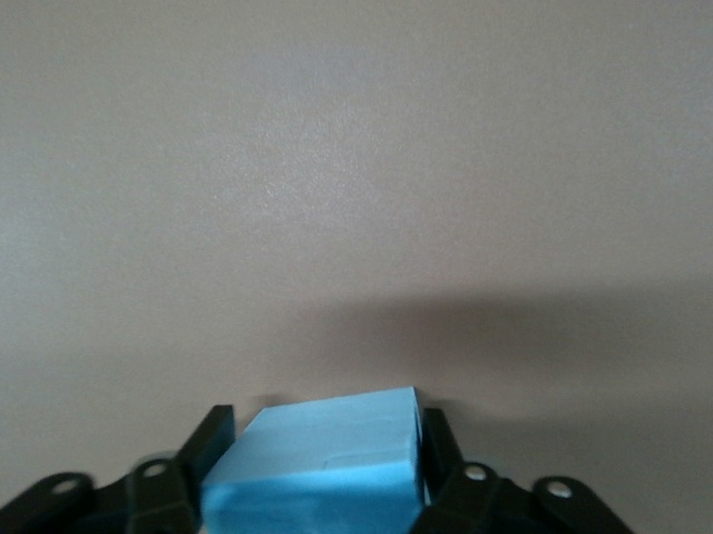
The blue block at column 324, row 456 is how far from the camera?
12.4 cm.
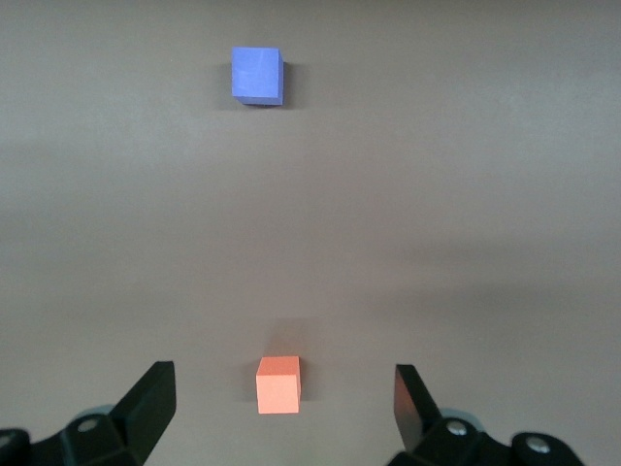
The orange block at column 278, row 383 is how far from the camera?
55.2 cm.
